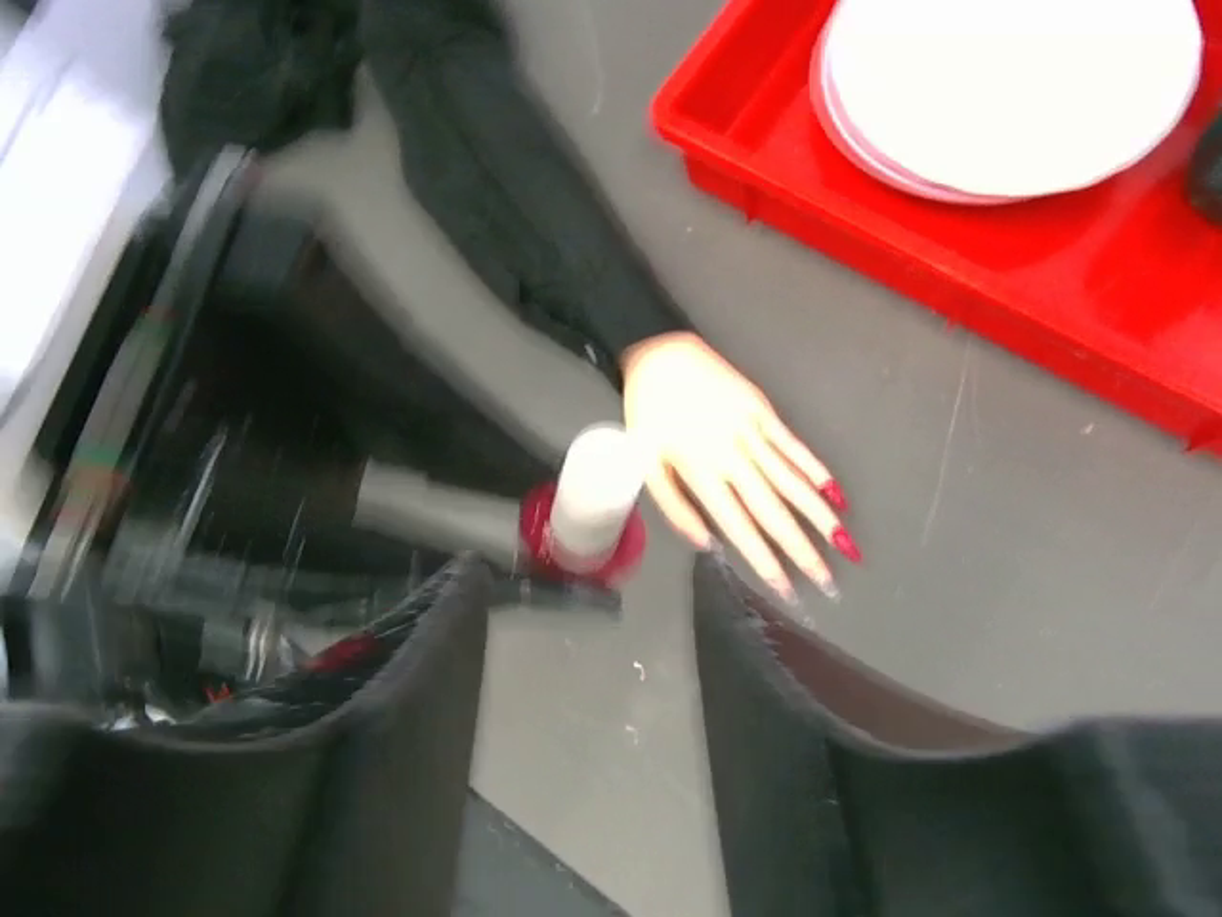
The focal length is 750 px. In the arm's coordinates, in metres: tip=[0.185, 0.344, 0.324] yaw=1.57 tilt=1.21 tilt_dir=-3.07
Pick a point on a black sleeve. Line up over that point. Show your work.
Black sleeve: at (493, 170)
Going straight down, the gripper lands at: (696, 669)
Error right in the image ≈ -0.120 m
Error up in the image ≈ 0.321 m
Image right, in the arm's axes = (cos(yaw), sin(yaw)) = (cos(1.57), sin(1.57)) = (0.001, 1.000)
Image up, in the arm's axes = (-sin(yaw), cos(yaw)) = (-1.000, 0.001)
Move = error right × image right + error up × image up = -0.120 × (0.001, 1.000) + 0.321 × (-1.000, 0.001) = (-0.321, -0.120) m
Goal = tip + move = (0.185, 0.344) + (-0.321, -0.120) = (-0.136, 0.224) m
Length of the move = √((-0.321)² + (-0.120)²) = 0.343 m
Lined up before moving (within 0.02 m)? 0.343 ≥ 0.02, so no
